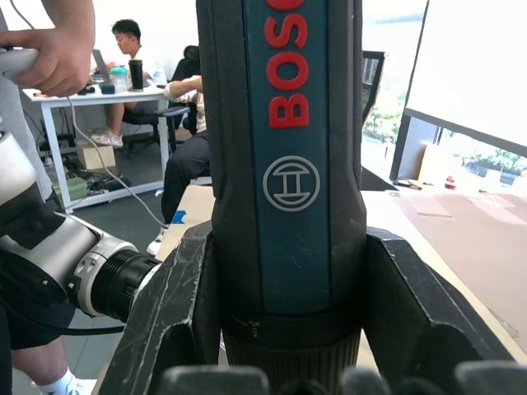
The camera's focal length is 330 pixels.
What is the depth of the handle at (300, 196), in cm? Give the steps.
Real size ≈ 3.2 cm
Edges: (216, 198), (360, 195)
Size in pixels = √((360 - 216)² + (198 - 195)²) = 144 px
Distance from the camera = focal length × real size / size in pixels = 330 × 3.2 / 144 = 7.3 cm
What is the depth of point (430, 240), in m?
0.48
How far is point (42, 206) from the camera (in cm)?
26.7
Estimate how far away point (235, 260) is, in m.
0.07
